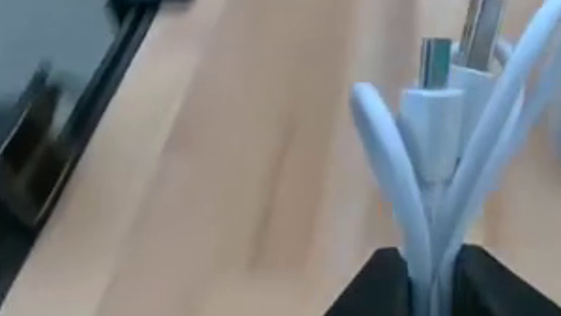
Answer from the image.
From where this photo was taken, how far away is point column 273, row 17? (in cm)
Somewhere near 43.1cm.

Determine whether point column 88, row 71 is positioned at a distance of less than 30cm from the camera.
No.

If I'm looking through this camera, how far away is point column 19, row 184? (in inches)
12.2in, roughly.

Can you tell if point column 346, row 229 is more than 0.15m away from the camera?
Yes.

